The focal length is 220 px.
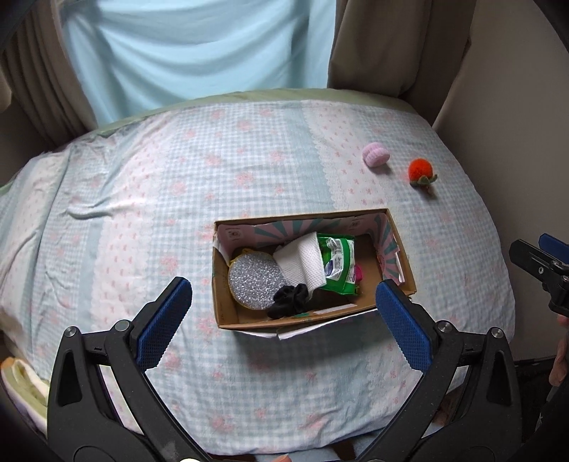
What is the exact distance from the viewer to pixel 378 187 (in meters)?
0.53

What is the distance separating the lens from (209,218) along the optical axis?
46.6 centimetres

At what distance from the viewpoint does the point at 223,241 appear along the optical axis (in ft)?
1.21

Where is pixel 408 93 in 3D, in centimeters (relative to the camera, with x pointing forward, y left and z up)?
(76.9, -56.7, 56.9)

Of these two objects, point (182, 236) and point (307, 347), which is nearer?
point (307, 347)

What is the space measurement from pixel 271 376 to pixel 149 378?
0.813 ft

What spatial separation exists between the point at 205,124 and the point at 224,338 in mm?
607

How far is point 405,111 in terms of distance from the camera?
72.0 cm

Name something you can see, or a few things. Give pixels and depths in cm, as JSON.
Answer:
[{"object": "white cloth", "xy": [302, 263], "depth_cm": 36.6}, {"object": "green wipes pack", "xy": [339, 267], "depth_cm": 34.2}, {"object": "black scrunchie", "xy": [290, 302], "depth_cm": 33.4}, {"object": "blue-and-pink checked cover", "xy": [142, 213], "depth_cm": 46.5}, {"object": "silver glitter disc", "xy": [254, 280], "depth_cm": 36.5}, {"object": "orange knitted fruit", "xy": [421, 171], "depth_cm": 49.3}]

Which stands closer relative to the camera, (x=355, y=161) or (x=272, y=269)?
(x=272, y=269)

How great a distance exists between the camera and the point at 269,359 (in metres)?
0.33

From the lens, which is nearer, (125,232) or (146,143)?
(125,232)

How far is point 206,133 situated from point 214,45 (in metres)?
0.50

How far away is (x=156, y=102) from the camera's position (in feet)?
2.84

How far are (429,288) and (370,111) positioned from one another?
2.032 ft

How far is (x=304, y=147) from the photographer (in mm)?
581

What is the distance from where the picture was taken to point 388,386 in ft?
0.96

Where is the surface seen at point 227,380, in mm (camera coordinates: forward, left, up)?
(302, 102, -290)
